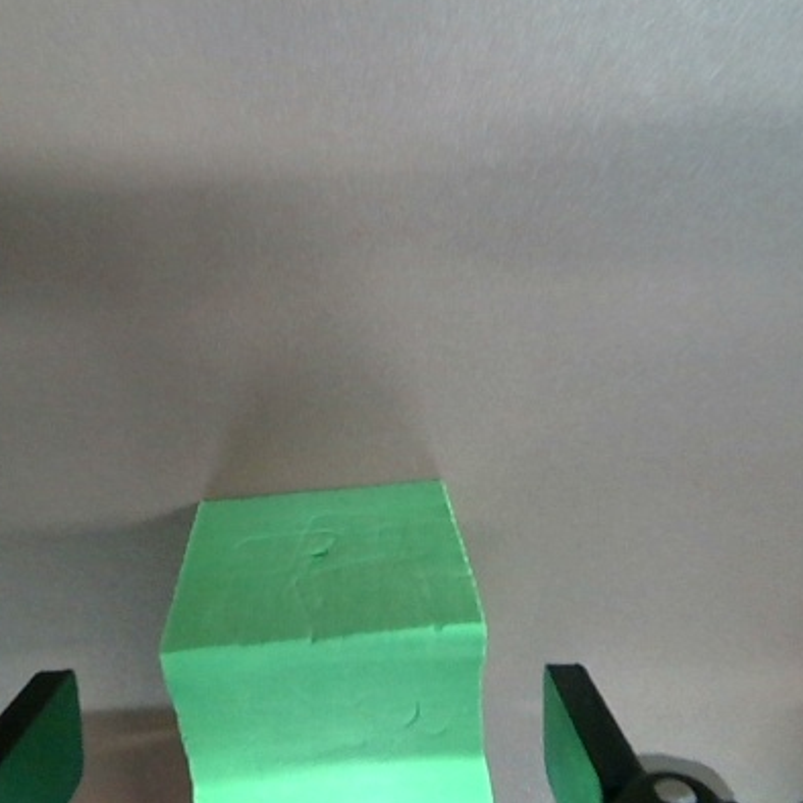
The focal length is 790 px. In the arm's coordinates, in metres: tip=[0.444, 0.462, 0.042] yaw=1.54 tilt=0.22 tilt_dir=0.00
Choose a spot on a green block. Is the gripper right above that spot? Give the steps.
Green block: pixel (331, 667)
Where the gripper would land: (313, 681)
Gap right in the picture ≈ 0.005 m
Gap up in the picture ≈ 0.015 m
Picture right, in the arm's axes = (cos(yaw), sin(yaw)) = (cos(1.54), sin(1.54)) = (0.031, 1.000)
Picture up, in the arm's axes = (-sin(yaw), cos(yaw)) = (-1.000, 0.031)
Move = gap right × picture right + gap up × picture up = 0.005 × (0.031, 1.000) + 0.015 × (-1.000, 0.031) = (-0.015, 0.005) m
New position = tip + move = (0.444, 0.462) + (-0.015, 0.005) = (0.429, 0.467) m
Distance to move = √((-0.015)² + 0.005²) = 0.016 m
Lined up (within 0.02 m)? 0.016 < 0.02, so yes
